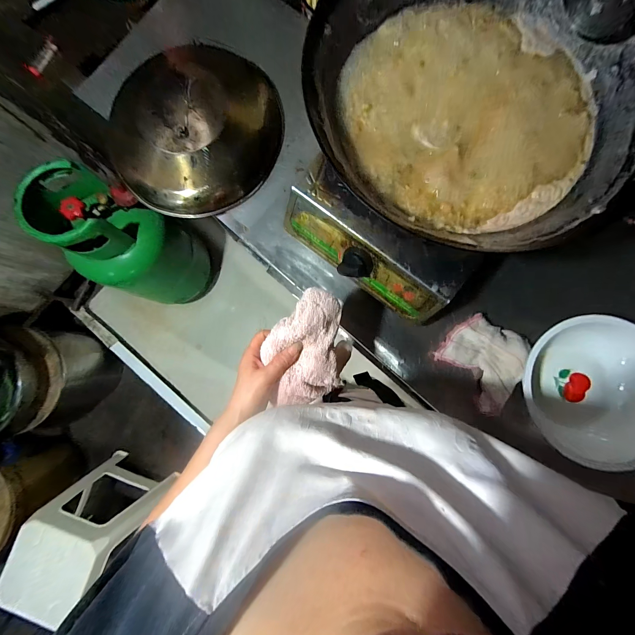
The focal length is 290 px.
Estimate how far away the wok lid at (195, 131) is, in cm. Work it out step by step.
Edge pixels: (106, 131), (284, 131)
Physical size ≈ 33.0 cm
Size in the image = 284 - 106 = 178 px
Depth = focal length * physical size / size in the image = 290 * 33.0 / 178 = 53.8 cm
